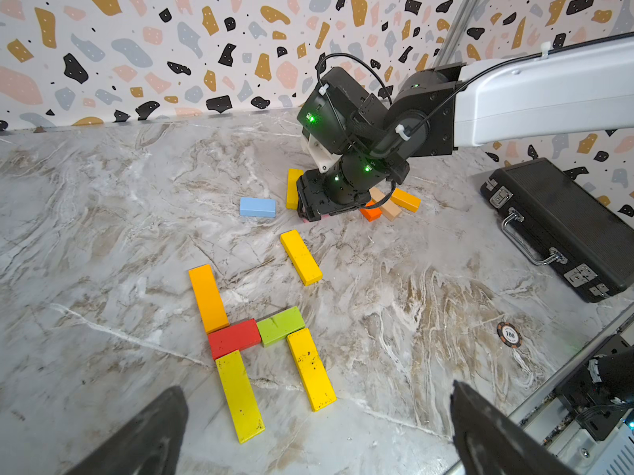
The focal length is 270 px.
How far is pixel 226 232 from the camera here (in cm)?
43.2

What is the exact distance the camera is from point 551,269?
526 millimetres

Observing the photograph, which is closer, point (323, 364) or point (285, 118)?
point (323, 364)

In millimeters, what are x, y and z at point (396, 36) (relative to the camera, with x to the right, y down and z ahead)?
(206, -490, 714)

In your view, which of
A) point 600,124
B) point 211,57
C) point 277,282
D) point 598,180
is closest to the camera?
point 600,124

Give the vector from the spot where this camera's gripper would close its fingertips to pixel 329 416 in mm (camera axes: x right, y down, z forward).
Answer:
(15, 149, 222)

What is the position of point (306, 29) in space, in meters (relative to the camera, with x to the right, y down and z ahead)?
(-0.024, -0.426, 0.601)

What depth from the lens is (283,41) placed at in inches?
23.38

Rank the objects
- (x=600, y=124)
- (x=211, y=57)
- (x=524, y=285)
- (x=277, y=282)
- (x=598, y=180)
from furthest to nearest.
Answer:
(x=598, y=180) → (x=211, y=57) → (x=524, y=285) → (x=277, y=282) → (x=600, y=124)

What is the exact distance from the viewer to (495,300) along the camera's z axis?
459 mm

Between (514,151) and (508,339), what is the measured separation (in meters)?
0.528

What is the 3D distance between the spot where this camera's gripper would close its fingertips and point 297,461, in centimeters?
26.2

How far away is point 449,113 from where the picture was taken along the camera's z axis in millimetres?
238

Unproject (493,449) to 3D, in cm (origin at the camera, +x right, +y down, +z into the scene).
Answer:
(4.6, 5.2, 6.8)

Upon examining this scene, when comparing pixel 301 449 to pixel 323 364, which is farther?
pixel 323 364

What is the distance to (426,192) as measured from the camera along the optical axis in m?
0.590

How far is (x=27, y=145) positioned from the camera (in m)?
0.457

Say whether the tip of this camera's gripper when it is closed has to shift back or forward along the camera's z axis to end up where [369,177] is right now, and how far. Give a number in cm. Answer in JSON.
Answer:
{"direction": "forward", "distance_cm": 21.9}

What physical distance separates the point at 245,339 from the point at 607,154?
2.651 feet

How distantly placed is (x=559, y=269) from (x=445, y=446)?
0.408 m

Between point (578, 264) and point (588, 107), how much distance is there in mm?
415

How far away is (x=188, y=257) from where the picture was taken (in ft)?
1.298

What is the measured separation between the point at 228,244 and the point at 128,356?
0.598 feet

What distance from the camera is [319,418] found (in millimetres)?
312

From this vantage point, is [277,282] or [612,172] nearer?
[277,282]

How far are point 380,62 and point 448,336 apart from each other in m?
0.680

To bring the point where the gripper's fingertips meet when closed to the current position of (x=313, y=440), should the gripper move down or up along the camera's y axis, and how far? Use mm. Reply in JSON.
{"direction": "down", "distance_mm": 165}
